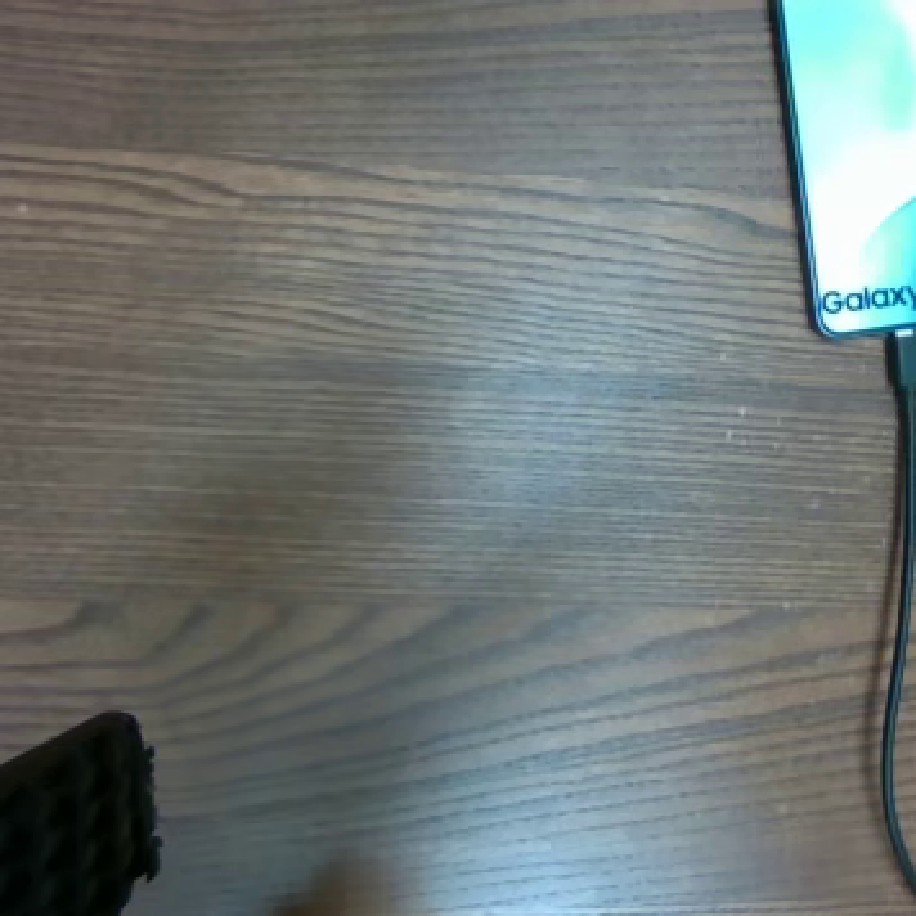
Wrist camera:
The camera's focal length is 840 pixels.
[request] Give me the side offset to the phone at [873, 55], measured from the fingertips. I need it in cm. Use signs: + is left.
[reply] -12.6
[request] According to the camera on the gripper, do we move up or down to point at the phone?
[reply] up
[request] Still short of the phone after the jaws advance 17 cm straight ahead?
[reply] Yes
